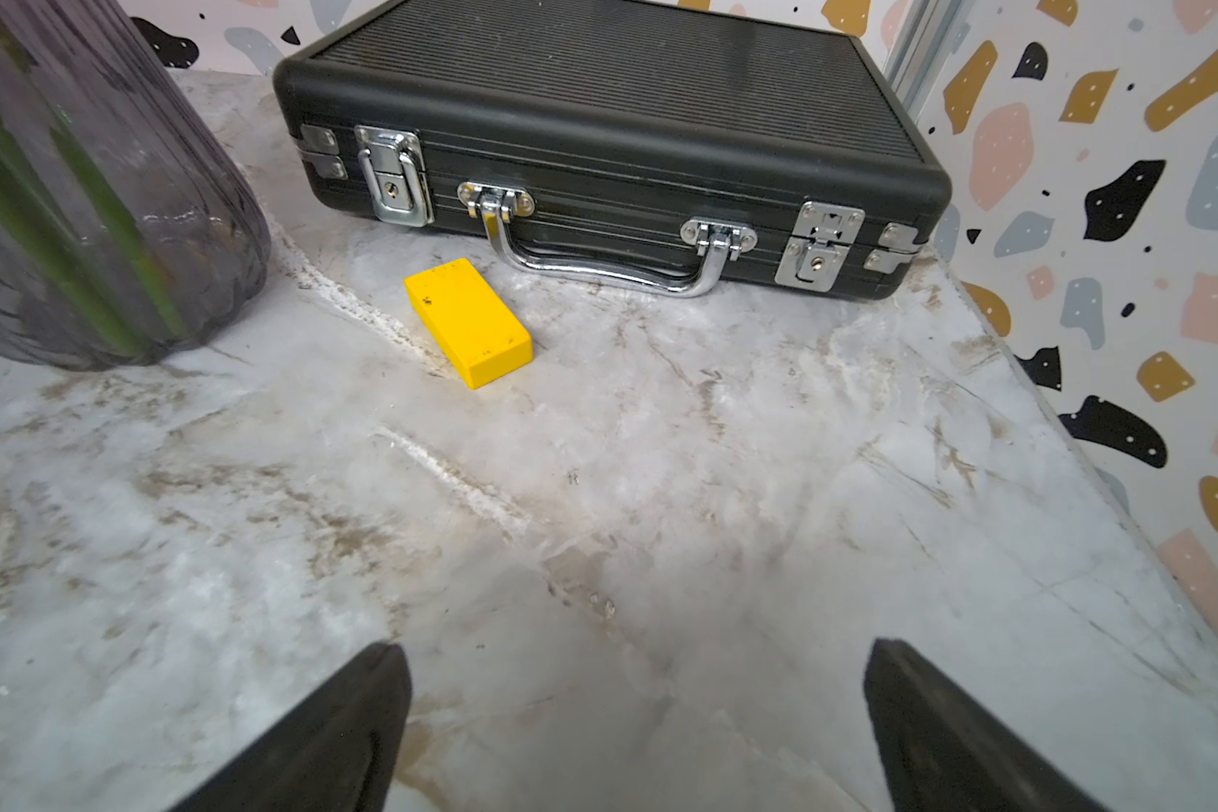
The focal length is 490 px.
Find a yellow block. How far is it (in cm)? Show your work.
Location: (483, 338)
Opposite edges: (437, 341), (500, 298)
Size in pixels = sqrt((500 - 437)**2 + (341 - 298)**2) = 76 px
Physical size ~ 3.1 cm
Depth = focal length * physical size / size in pixels = 490 * 3.1 / 76 = 20.0 cm
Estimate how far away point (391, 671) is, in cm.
9.0
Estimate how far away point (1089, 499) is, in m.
0.208
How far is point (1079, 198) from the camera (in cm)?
30.0
